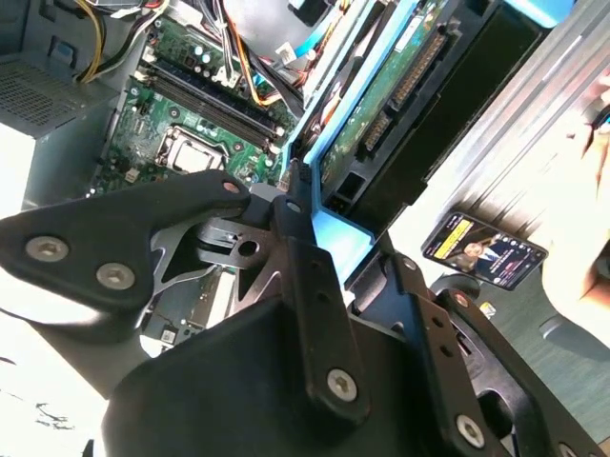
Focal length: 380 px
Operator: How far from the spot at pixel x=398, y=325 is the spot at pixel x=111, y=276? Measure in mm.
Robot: Roughly 70 mm
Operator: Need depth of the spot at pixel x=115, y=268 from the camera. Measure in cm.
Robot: Roughly 6.8 cm
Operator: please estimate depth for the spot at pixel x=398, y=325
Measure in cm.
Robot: Roughly 9.9 cm
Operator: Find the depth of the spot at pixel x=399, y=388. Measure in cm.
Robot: Roughly 7.7 cm
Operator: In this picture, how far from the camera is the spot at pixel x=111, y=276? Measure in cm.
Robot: Roughly 6.7 cm
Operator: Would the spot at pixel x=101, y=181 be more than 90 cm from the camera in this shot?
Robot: No
